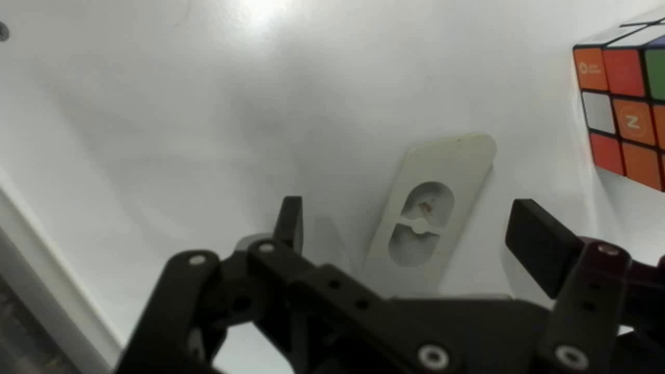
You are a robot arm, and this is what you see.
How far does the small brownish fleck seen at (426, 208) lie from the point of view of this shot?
18 centimetres
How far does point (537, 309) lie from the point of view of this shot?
9 centimetres
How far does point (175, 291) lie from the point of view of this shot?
9 centimetres
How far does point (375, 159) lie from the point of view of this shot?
17 centimetres
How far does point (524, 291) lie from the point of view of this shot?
20 centimetres
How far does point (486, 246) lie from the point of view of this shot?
19 centimetres
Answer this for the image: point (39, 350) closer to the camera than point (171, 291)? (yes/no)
no
